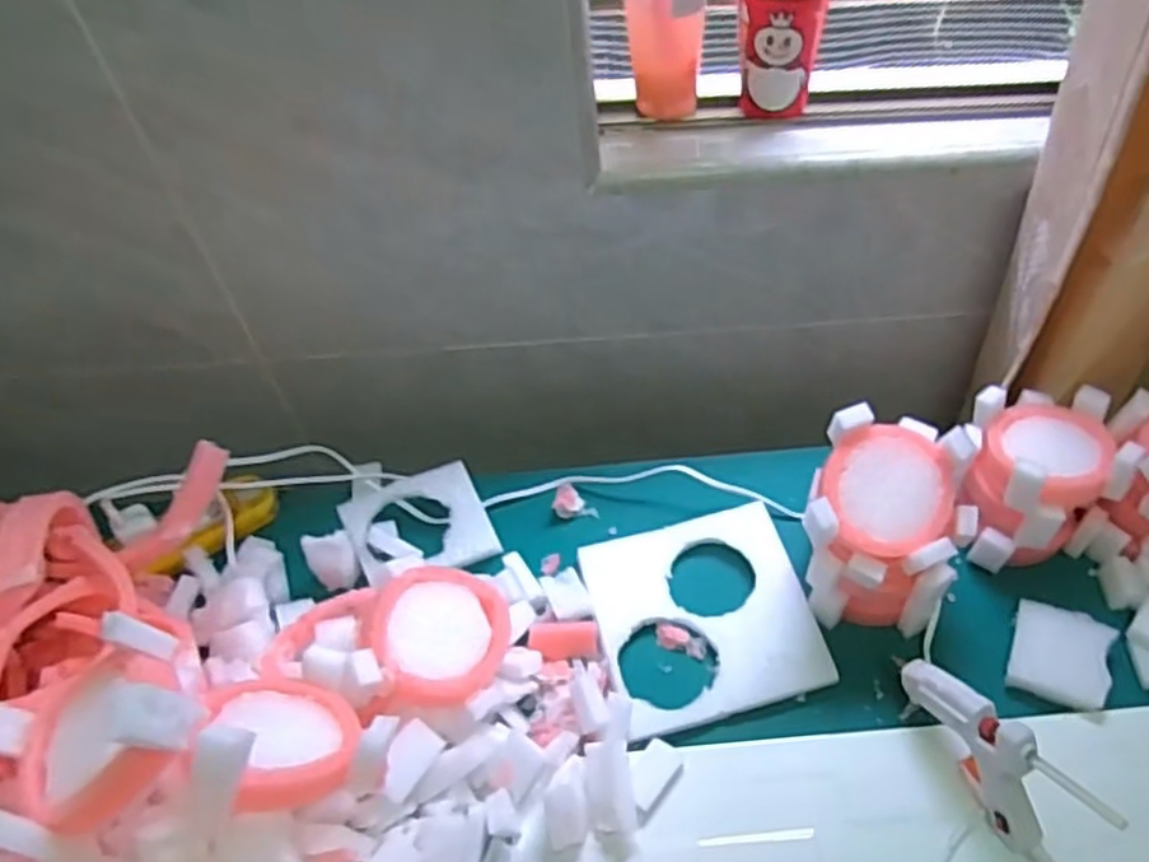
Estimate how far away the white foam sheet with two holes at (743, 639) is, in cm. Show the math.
Edges: (604, 649), (803, 586)
Real size ~ 17.6 cm
Apparent size = sqrt((803 - 604)**2 + (649 - 586)**2) = 209 px
Focal length ~ 870 px
Depth = focal length * real size / apparent size = 870 * 17.6 / 209 = 73.3 cm
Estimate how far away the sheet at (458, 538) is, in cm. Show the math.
Edges: (354, 550), (484, 506)
Real size ~ 12.1 cm
Apparent size = sqrt((484 - 354)**2 + (550 - 506)**2) = 137 px
Depth = focal length * real size / apparent size = 870 * 12.1 / 137 = 76.8 cm
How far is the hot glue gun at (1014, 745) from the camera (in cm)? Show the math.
Edges: (902, 666), (1127, 826)
Real size ~ 19.6 cm
Apparent size = sqrt((1127 - 902)**2 + (826 - 666)**2) = 276 px
Depth = focal length * real size / apparent size = 870 * 19.6 / 276 = 61.8 cm
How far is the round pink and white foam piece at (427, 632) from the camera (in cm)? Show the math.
Edges: (366, 638), (510, 638)
Real size ~ 10.6 cm
Apparent size = 510 - 366 = 144 px
Depth = focal length * real size / apparent size = 870 * 10.6 / 144 = 64.0 cm
